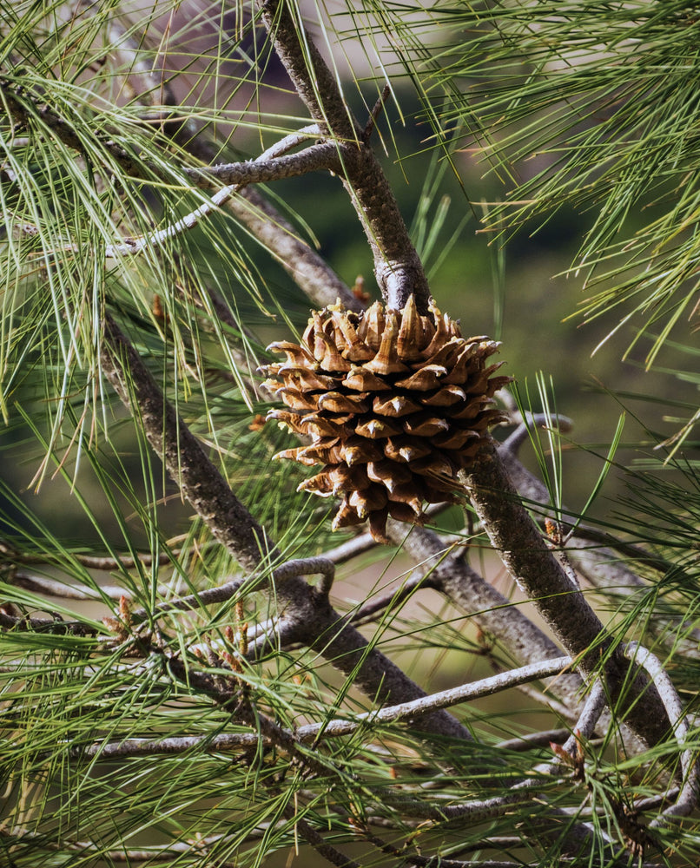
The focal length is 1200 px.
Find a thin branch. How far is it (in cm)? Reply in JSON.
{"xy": [337, 723], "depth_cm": 79.5}
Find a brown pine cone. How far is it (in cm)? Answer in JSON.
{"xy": [385, 409], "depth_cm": 72.2}
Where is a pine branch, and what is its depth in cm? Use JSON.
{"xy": [250, 532], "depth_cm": 93.9}
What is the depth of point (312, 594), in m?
0.972
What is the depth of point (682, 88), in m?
0.766
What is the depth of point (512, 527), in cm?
79.8
